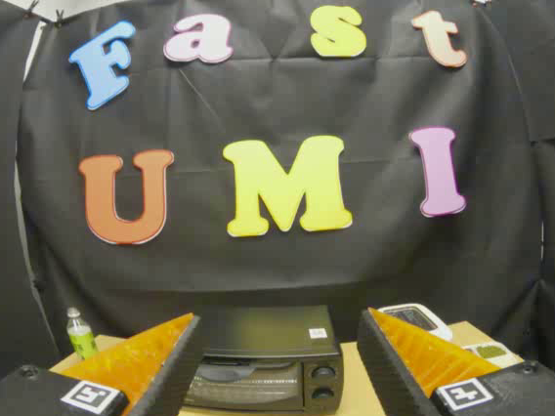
Question: The green-labelled bottle at [81, 334] and the black toaster oven at [268, 359]: which one is nearer to the camera?
Answer: The black toaster oven.

Question: Depth reading at the spot at [413, 50]?
Answer: 918 millimetres.

Question: What's the depth to the spot at [309, 176]?
Answer: 901 millimetres.

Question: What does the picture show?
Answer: Two orange gripper fingers point towards a black toaster oven, with a bottle and other items nearby and colourful letters on a black cloth behind.

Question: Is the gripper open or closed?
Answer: The gripper is open.

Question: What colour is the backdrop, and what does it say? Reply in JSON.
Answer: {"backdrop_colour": "black", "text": "Fast UMI"}

